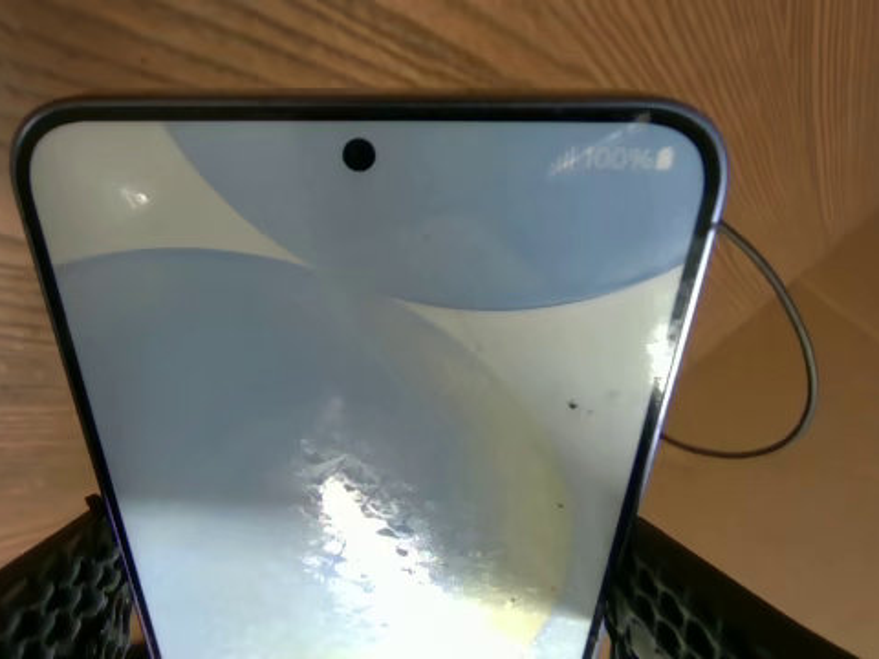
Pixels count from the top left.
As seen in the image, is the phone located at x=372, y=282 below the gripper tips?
No.
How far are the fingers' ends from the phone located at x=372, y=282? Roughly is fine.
That's about 5 centimeters.
